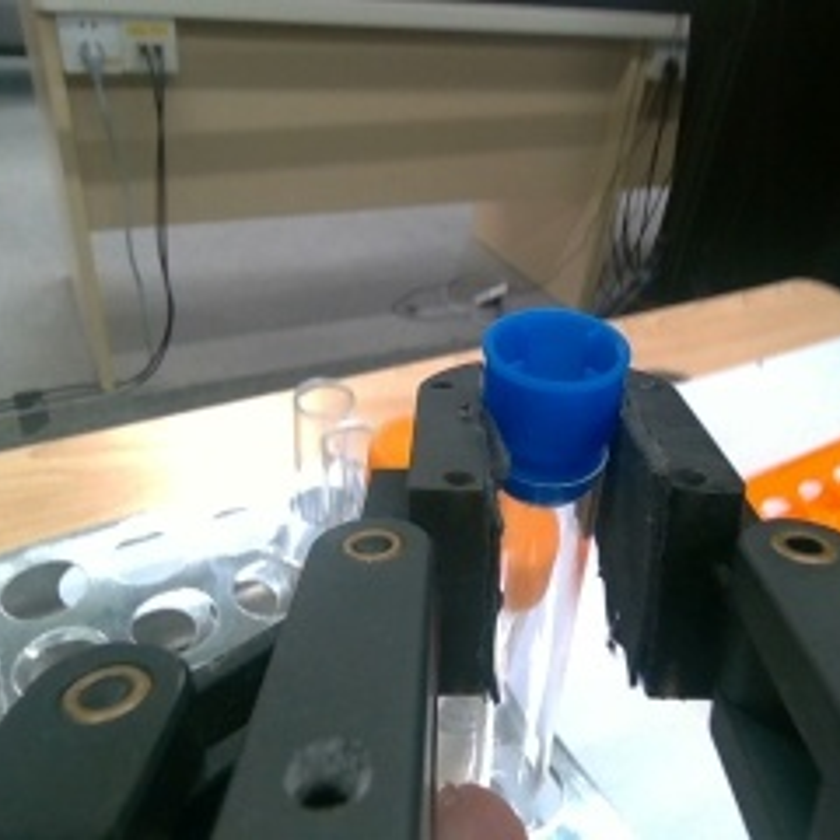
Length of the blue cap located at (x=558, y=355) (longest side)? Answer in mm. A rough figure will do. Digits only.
28

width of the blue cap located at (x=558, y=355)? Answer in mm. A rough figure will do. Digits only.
17

